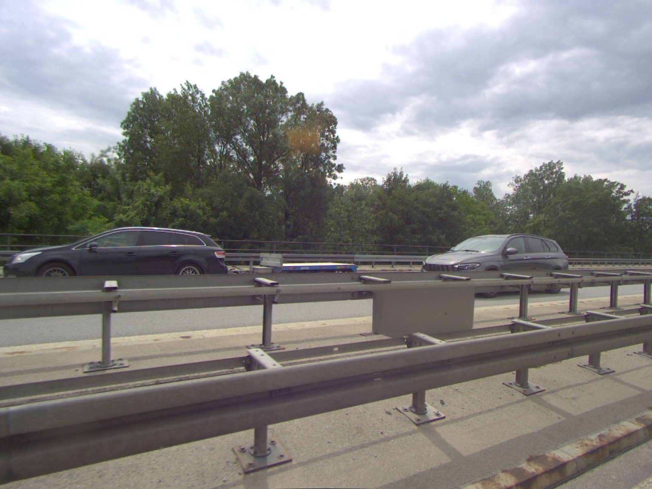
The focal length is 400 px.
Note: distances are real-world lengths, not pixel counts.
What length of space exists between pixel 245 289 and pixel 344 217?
39010mm

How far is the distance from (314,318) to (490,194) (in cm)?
7087

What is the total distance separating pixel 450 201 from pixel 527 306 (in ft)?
111

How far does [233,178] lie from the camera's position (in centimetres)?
3486

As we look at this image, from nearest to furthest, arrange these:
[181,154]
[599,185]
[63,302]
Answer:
[63,302]
[181,154]
[599,185]

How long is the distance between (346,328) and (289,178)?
3278 cm

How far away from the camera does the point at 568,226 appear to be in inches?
2213

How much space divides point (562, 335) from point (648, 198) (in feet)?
239

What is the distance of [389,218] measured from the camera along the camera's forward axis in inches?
1454

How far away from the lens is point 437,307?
6.56 meters

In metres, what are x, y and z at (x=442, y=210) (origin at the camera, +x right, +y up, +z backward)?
(11.23, 3.16, -38.68)

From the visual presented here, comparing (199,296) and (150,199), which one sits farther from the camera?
(150,199)

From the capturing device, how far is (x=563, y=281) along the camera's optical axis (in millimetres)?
6396

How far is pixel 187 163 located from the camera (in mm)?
43206

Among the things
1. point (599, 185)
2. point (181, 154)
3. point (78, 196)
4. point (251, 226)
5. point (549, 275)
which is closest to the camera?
point (549, 275)

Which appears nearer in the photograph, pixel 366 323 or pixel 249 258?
pixel 366 323

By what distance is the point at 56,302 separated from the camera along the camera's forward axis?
325 centimetres

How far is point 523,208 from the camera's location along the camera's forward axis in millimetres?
66860

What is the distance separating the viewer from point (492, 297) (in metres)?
8.13

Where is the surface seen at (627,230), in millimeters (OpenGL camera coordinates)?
(45245, 2063, -60131)

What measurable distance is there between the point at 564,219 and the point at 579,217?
1.79 metres

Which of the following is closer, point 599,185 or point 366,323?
point 366,323

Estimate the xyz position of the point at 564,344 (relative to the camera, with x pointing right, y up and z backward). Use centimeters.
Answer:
(211, -85, -353)
